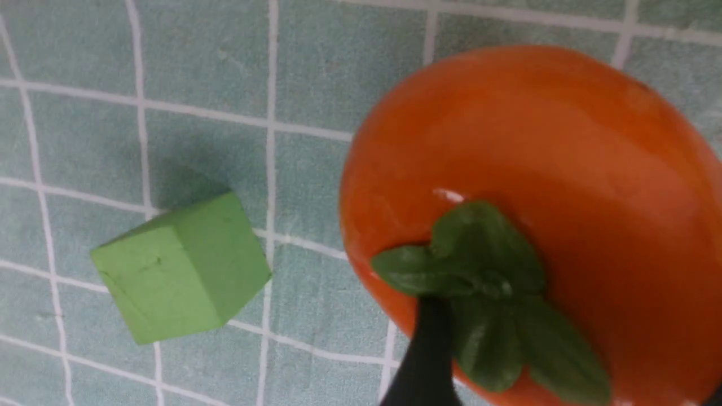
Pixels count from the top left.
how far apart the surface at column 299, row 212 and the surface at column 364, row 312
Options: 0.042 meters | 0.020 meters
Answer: 0.042 meters
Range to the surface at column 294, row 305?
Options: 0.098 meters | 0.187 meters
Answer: 0.187 meters
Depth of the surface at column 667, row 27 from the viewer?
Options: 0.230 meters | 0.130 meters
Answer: 0.130 meters
